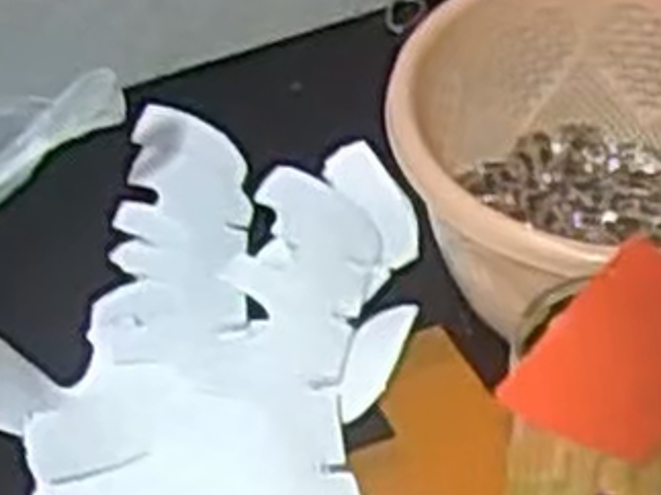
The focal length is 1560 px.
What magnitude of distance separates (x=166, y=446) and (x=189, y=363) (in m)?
0.042

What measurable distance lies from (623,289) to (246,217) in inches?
9.11

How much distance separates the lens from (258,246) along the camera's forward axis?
0.656 m

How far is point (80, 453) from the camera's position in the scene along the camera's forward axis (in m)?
0.585

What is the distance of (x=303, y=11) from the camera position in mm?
750

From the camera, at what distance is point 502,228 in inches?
21.21

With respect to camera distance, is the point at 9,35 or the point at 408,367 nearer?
the point at 408,367

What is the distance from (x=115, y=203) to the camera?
0.677 m

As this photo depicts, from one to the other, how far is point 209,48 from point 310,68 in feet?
0.160

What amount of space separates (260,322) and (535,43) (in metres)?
0.162

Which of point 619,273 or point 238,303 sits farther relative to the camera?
point 238,303

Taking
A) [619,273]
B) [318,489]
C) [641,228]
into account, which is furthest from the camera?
[641,228]

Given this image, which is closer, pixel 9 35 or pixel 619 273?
pixel 619 273

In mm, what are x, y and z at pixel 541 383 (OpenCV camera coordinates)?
(62, 40, 457)

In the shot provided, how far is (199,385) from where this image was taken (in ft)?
1.982

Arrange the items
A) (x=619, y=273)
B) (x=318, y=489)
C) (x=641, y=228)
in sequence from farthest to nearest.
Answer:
(x=641, y=228), (x=318, y=489), (x=619, y=273)

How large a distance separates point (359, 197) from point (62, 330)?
140mm

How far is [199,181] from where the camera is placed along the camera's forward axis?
0.686 meters

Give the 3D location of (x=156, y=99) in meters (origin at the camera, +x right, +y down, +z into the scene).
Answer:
(-0.079, -0.067, 0.716)

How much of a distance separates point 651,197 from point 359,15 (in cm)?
18.6

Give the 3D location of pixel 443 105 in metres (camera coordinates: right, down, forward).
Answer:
(0.046, -0.057, 0.632)

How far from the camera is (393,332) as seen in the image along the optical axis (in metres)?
0.626

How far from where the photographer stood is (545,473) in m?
0.485
